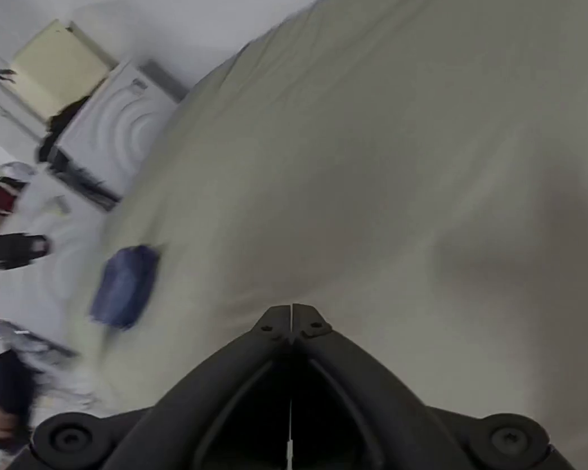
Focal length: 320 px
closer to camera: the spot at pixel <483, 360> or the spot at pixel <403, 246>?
The spot at pixel <483, 360>
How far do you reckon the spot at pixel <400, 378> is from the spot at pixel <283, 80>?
57.5 centimetres
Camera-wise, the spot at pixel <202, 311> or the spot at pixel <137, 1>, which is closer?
The spot at pixel <202, 311>
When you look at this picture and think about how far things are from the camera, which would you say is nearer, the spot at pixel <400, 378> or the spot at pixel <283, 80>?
The spot at pixel <400, 378>
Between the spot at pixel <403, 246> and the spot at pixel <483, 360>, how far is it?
11.4 centimetres
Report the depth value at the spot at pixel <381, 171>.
31.0 centimetres
